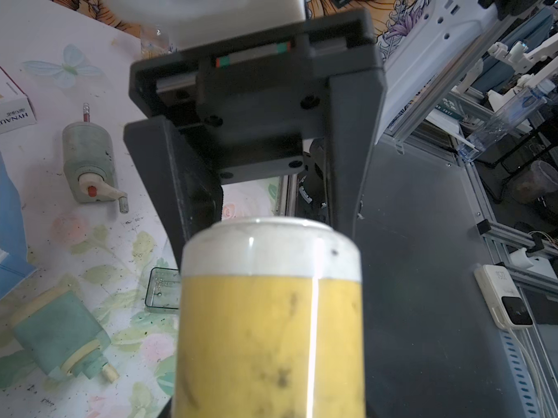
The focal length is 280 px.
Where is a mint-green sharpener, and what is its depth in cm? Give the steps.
Position in the image: (64, 338)
Edge pixels: (32, 300), (94, 376)
Span in the image = sqrt((94 - 32)^2 + (376 - 300)^2) = 98 px
True span ≈ 8.8 cm
Depth = focal length * true span / span in the image = 280 * 8.8 / 98 = 25.1 cm
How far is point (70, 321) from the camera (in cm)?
26.3
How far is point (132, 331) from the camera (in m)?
0.35
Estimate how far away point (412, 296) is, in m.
0.52
